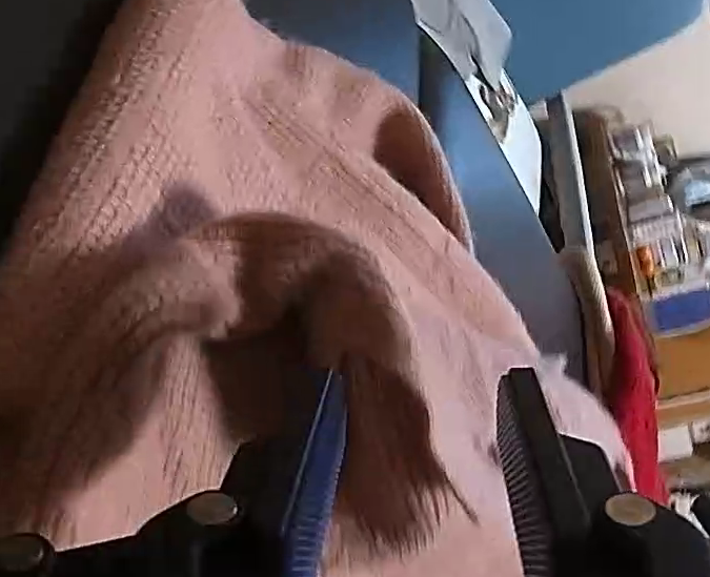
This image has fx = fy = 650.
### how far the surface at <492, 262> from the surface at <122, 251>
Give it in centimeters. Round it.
35 centimeters

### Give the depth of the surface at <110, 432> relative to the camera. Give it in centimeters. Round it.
11 centimeters

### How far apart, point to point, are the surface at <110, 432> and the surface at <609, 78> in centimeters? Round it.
158 centimeters

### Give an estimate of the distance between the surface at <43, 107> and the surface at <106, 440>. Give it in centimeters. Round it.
8 centimeters

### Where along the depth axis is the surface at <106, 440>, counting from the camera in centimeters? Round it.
11 centimeters

